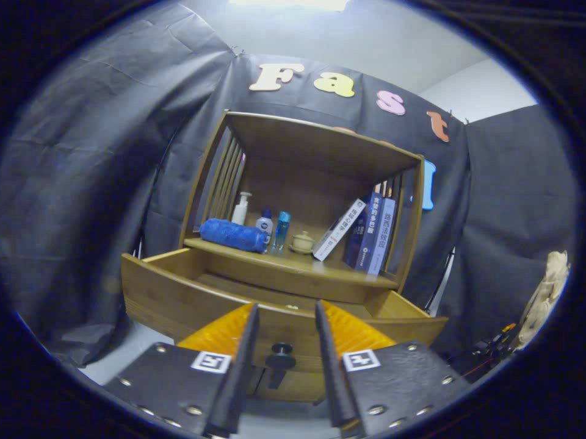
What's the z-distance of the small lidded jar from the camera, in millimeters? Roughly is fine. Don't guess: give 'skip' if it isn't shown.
654
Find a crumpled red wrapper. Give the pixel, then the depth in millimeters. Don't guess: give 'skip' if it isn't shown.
skip
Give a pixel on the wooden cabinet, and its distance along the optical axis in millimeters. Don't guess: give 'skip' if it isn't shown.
(315, 183), 781mm
